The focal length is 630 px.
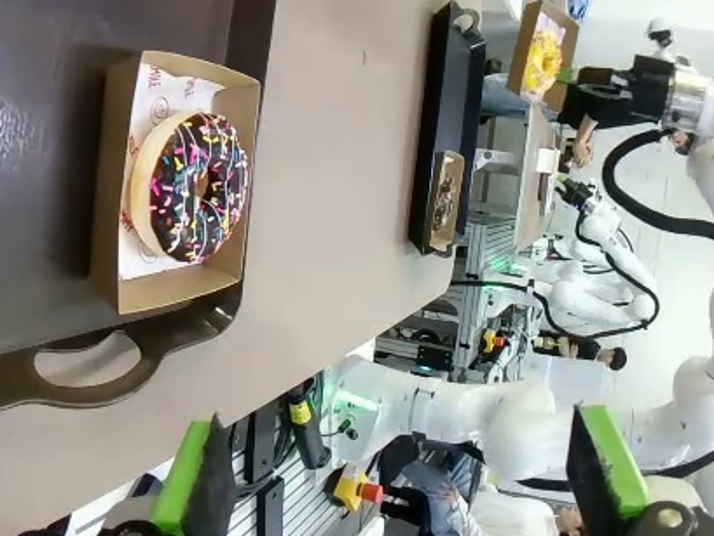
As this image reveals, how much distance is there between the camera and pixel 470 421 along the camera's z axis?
3.601 ft

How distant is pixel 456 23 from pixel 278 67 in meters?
0.542

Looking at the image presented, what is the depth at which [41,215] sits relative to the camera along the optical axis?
308mm

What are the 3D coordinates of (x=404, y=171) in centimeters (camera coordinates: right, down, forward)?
(6.4, -13.0, 85.3)

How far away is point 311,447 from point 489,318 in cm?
181.5

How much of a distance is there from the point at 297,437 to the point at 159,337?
24.70 inches

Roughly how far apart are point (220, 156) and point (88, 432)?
194 millimetres

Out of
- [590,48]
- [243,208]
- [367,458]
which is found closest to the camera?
[243,208]

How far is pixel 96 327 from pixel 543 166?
261.6 centimetres

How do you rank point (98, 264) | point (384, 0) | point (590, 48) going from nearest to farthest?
point (98, 264) < point (384, 0) < point (590, 48)

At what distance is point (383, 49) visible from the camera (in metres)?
0.711

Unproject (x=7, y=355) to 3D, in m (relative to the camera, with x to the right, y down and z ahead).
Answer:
(-0.186, 0.049, 0.300)

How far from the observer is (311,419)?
100.7 centimetres

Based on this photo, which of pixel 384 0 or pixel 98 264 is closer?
pixel 98 264

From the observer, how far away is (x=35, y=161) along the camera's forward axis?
297mm

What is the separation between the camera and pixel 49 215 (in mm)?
314

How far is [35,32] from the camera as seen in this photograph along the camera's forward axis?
0.277 meters

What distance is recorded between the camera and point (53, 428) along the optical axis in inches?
13.34

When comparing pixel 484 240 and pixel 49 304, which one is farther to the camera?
pixel 484 240

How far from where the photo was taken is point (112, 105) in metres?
0.323

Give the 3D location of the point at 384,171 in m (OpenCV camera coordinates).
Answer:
(0.035, -0.120, 0.786)

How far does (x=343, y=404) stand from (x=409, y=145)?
19.62 inches
